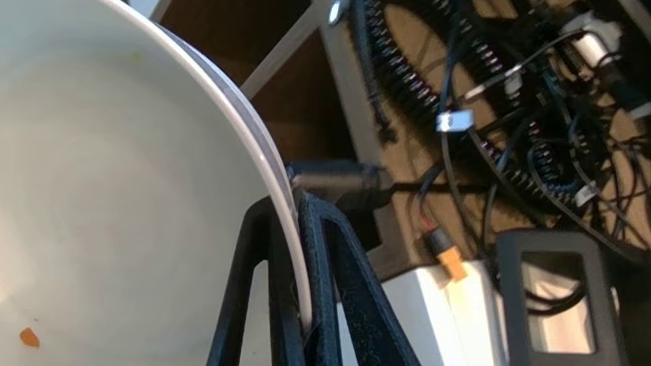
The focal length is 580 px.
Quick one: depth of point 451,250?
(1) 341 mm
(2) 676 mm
(1)
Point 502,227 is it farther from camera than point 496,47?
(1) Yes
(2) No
(2)
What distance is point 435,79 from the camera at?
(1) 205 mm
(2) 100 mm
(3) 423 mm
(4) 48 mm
(3)
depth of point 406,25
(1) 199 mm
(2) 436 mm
(2)
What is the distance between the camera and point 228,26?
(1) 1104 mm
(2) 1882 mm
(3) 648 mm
(3)
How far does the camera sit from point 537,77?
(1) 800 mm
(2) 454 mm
(2)
